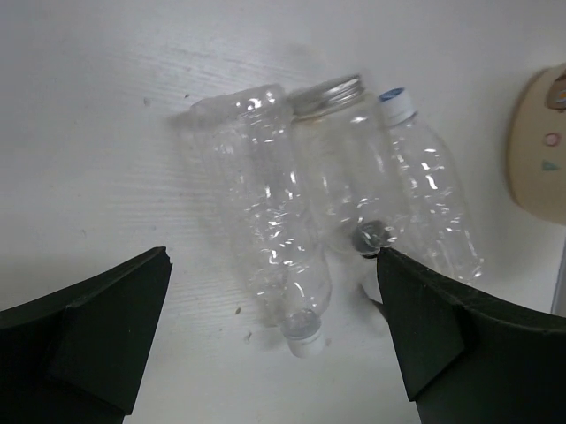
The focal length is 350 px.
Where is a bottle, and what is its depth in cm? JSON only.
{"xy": [240, 128], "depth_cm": 26.1}
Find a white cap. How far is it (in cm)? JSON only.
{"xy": [398, 108], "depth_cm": 27.8}
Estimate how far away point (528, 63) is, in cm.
42.3
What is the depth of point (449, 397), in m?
0.09
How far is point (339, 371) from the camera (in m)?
0.36
